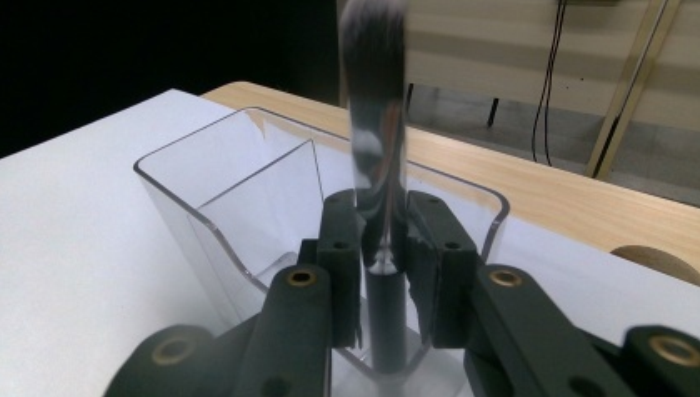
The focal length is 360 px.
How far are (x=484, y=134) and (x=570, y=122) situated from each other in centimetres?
37.3

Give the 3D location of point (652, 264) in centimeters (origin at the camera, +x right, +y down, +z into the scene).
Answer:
(19.1, 4.2, 22.7)

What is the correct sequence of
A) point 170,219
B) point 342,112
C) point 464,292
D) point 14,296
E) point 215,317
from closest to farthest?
point 464,292, point 170,219, point 215,317, point 14,296, point 342,112

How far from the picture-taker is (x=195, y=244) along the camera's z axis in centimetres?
13.6

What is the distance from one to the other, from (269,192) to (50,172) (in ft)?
1.058

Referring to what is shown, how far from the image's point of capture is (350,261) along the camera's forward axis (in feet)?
0.240

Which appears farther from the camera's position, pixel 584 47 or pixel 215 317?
pixel 584 47

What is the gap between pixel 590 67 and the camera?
3.515 ft

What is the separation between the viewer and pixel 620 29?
0.981 m

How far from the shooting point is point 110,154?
0.358m

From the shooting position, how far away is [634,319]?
0.173 metres

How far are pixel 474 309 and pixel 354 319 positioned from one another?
0.025 metres

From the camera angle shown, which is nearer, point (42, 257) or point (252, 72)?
point (42, 257)

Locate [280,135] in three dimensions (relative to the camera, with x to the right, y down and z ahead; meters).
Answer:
(-0.031, -0.028, 0.164)

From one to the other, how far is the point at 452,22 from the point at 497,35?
159mm

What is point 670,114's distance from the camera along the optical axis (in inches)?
40.27

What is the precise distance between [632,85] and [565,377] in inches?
51.74

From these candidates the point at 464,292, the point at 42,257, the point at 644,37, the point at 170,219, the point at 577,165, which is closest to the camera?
the point at 464,292

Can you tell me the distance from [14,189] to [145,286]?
21.6cm

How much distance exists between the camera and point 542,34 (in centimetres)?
109.0

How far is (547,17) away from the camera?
3.477 feet

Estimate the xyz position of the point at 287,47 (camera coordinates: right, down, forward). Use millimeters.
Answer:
(-186, -452, 1077)

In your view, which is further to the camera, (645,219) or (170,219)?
(645,219)
